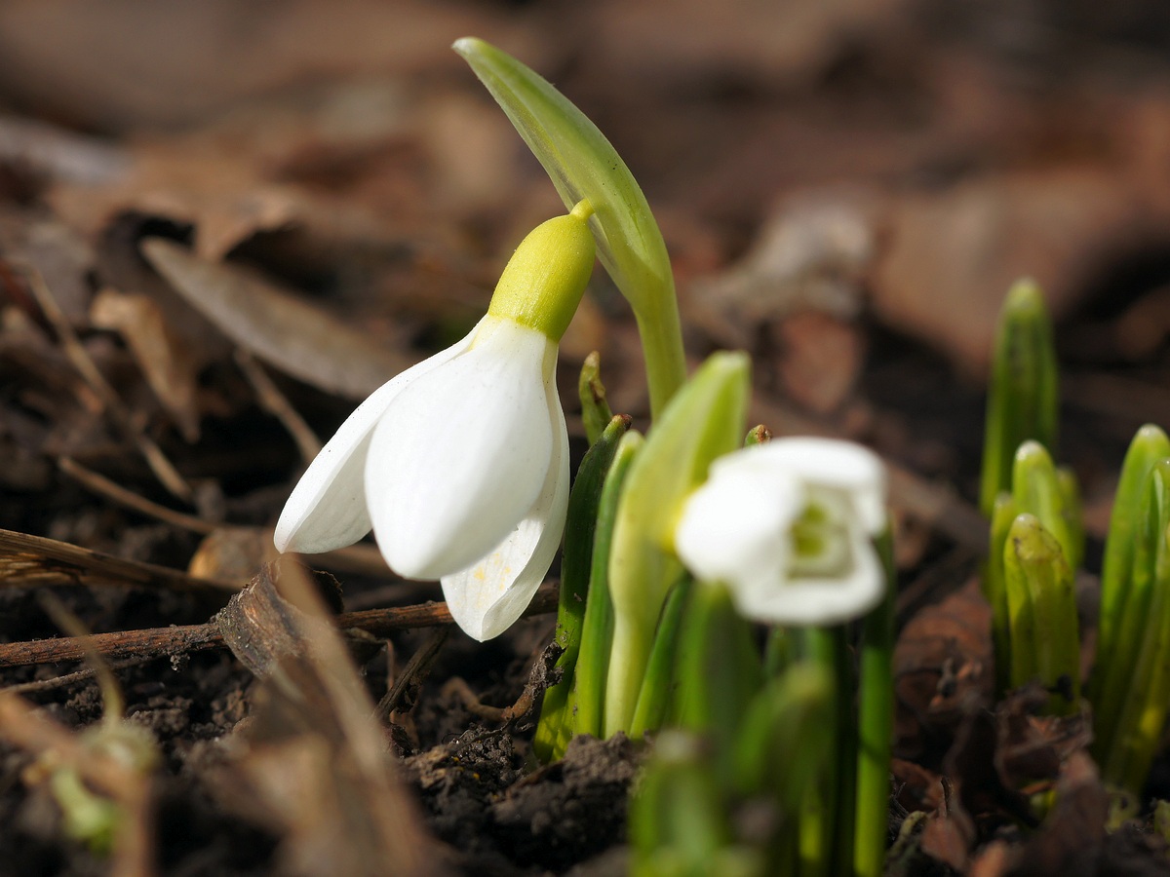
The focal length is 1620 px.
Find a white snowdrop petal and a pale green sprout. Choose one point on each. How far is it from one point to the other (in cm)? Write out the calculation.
White snowdrop petal: pixel (461, 452), depth ≈ 10.4 cm
Pale green sprout: pixel (660, 510), depth ≈ 9.9 cm
Offset in the image plane ≈ 1.3 cm
Depth offset = 10.4 - 9.9 = 0.5 cm
Distance = sqrt(offset in the image plane^2 + depth offset^2) = sqrt(1.3^2 + 0.5^2) = 1.4 cm
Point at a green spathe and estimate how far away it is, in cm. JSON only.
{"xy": [606, 198], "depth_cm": 12.0}
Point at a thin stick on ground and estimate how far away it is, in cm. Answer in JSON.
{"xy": [207, 527], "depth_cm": 14.0}
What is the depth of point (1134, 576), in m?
0.123
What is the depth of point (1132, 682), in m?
0.126
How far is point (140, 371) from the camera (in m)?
0.163
